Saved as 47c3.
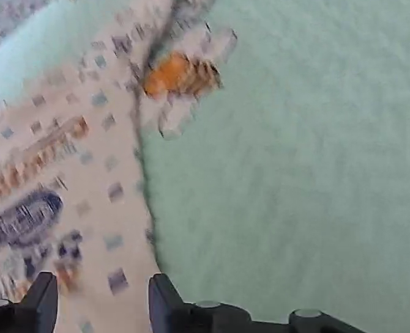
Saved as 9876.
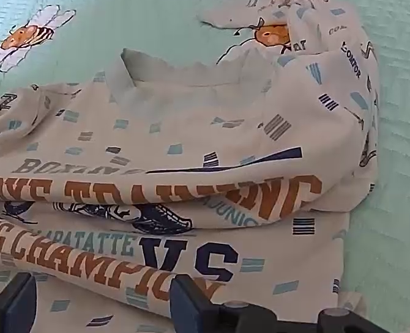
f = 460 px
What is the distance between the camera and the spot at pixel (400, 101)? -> 30.3 cm
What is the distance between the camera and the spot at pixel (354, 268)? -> 22.5 cm
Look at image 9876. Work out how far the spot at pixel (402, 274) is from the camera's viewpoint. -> 21.3 cm
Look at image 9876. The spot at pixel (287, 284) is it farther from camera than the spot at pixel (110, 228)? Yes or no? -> No
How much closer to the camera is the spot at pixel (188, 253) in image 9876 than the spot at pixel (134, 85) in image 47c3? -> 15.8 cm
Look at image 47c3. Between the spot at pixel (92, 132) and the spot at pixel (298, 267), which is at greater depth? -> The spot at pixel (92, 132)
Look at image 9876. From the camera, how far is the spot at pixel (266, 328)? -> 9.0 cm
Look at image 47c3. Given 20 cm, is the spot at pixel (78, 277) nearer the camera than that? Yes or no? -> No
